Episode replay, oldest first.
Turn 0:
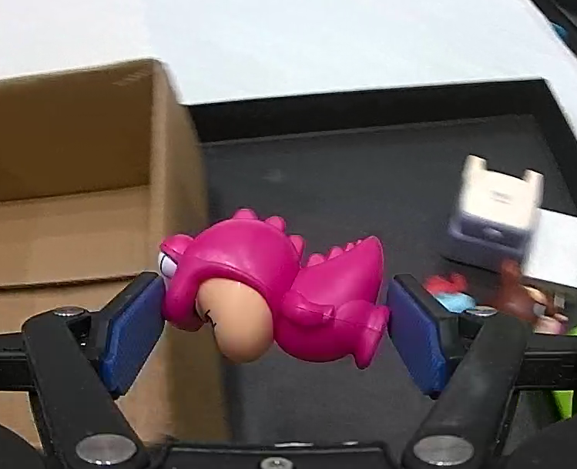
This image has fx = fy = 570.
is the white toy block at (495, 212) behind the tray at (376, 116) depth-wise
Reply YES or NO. NO
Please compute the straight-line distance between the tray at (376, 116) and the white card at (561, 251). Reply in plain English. Approximately 5.7 inches.
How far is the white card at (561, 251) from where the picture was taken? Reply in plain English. Looks like 10.9 inches.
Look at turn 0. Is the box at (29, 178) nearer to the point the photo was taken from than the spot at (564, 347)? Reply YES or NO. NO
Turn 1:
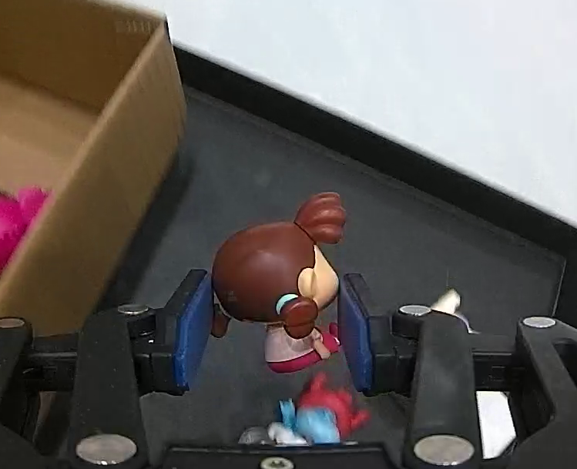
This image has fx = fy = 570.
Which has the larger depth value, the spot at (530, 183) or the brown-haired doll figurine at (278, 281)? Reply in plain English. The spot at (530, 183), by depth.
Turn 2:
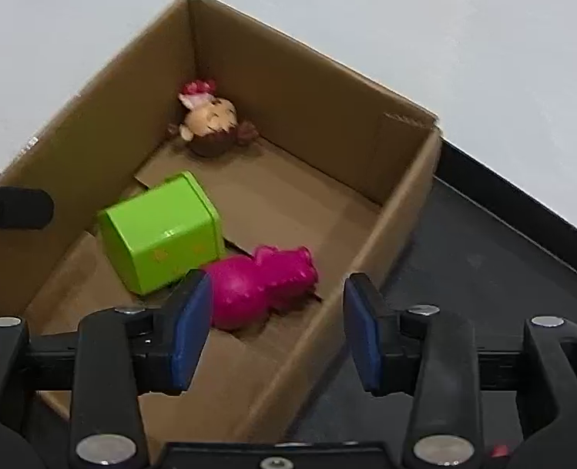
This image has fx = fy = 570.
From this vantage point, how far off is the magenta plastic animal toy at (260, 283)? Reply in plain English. It's roughly 11.4 inches from the lens.
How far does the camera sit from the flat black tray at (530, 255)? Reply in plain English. It's about 13.6 inches away.
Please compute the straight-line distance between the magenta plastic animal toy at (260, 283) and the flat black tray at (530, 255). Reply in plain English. Best guess: 7.0 inches.
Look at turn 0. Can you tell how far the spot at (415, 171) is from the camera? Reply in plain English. The spot at (415, 171) sits about 13.4 inches away.
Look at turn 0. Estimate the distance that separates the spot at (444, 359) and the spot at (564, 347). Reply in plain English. Straight line: 0.8 inches.
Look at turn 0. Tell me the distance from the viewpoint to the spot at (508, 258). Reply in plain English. Its depth is about 10.9 inches.
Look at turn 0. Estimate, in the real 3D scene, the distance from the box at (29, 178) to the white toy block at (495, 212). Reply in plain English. 10.0 inches or so.
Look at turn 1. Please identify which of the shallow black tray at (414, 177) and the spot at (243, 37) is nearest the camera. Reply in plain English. Closer: the shallow black tray at (414, 177)
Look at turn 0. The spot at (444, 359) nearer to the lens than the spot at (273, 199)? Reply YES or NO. YES
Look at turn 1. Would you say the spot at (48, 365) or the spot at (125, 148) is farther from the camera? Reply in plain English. The spot at (125, 148).
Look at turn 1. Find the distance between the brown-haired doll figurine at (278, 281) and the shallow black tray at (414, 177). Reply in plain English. It's about 8.3 inches.
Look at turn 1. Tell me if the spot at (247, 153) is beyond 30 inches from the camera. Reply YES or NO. NO
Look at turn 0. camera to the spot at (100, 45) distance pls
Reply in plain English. Roughly 17.8 inches from the viewpoint.
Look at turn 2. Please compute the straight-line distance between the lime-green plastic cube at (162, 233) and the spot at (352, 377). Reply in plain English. Best guess: 5.2 inches.
